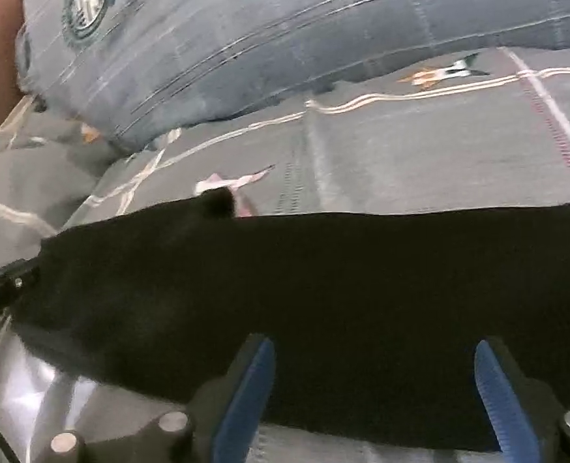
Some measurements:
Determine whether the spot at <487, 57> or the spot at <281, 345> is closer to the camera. spot at <281, 345>
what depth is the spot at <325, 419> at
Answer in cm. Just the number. 15.2
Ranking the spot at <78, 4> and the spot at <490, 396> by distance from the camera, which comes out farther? spot at <78, 4>
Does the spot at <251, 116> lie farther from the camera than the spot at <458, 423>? yes
